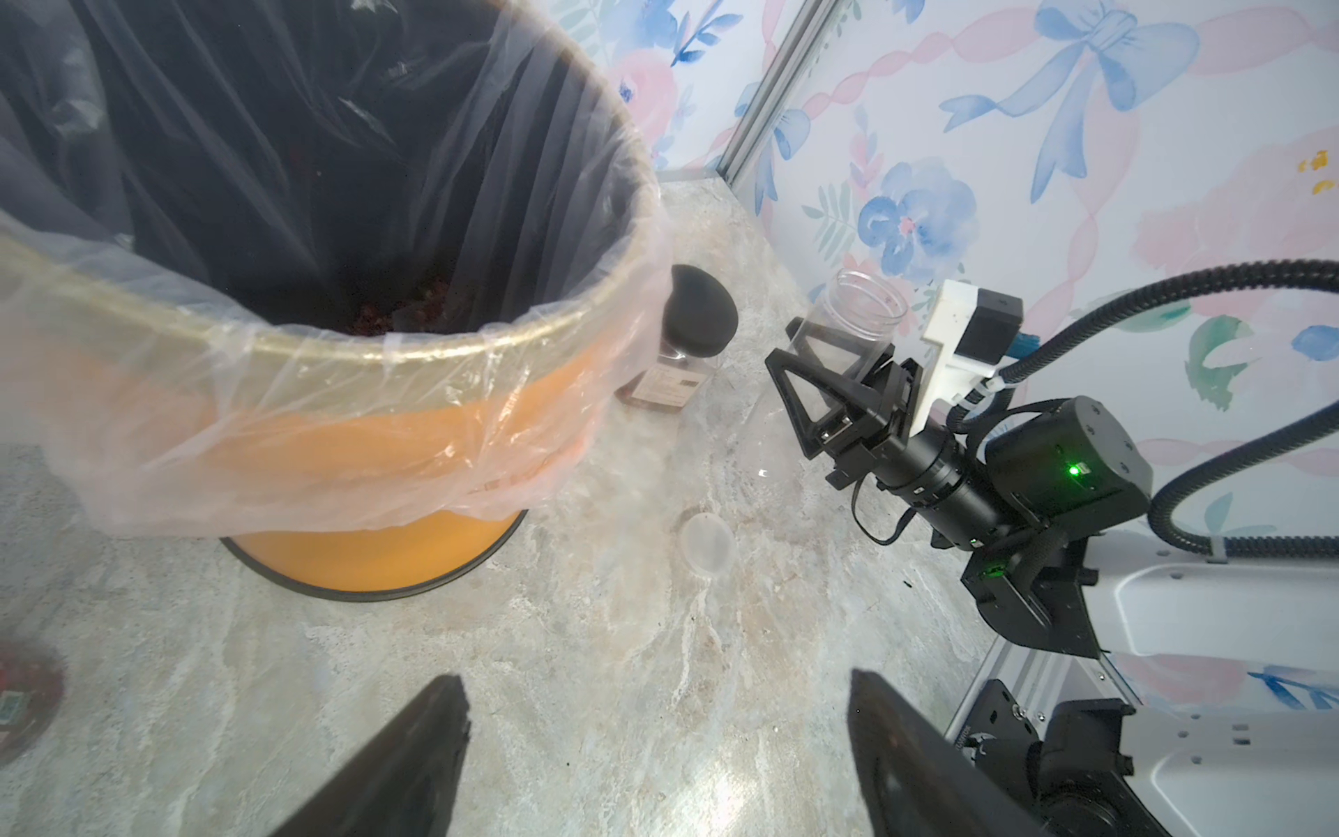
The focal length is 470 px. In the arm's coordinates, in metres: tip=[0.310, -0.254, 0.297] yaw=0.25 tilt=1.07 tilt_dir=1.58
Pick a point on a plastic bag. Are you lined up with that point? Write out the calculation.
Plastic bag: at (337, 169)
Going straight down, the gripper lands at: (494, 723)
Offset right in the image: about -0.155 m
Offset up in the image: about 0.261 m
Image right, in the arm's axes = (cos(yaw), sin(yaw)) = (cos(0.25), sin(0.25)) = (0.969, 0.247)
Image up, in the arm's axes = (-sin(yaw), cos(yaw)) = (-0.247, 0.969)
Move = offset right * image right + offset up * image up = -0.155 * (0.969, 0.247) + 0.261 * (-0.247, 0.969) = (-0.215, 0.215) m
Target = tip + move = (0.310, -0.254) + (-0.215, 0.215) = (0.095, -0.039) m
Distance to move = sqrt((-0.215)^2 + 0.215^2) = 0.304 m
Lined up (within 0.02 m)? 0.304 >= 0.02, so no
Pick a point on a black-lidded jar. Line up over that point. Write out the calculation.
Black-lidded jar: at (699, 323)
Going straight down, the gripper lands at: (494, 723)
Offset right in the image: about 0.108 m
Offset up in the image: about 0.276 m
Image right, in the arm's axes = (cos(yaw), sin(yaw)) = (cos(0.25), sin(0.25)) = (0.969, 0.247)
Image up, in the arm's axes = (-sin(yaw), cos(yaw)) = (-0.247, 0.969)
Move = offset right * image right + offset up * image up = 0.108 * (0.969, 0.247) + 0.276 * (-0.247, 0.969) = (0.036, 0.294) m
Target = tip + move = (0.310, -0.254) + (0.036, 0.294) = (0.346, 0.040) m
Distance to move = sqrt(0.036^2 + 0.294^2) = 0.296 m
Lined up before the move (within 0.02 m)? 0.296 >= 0.02, so no
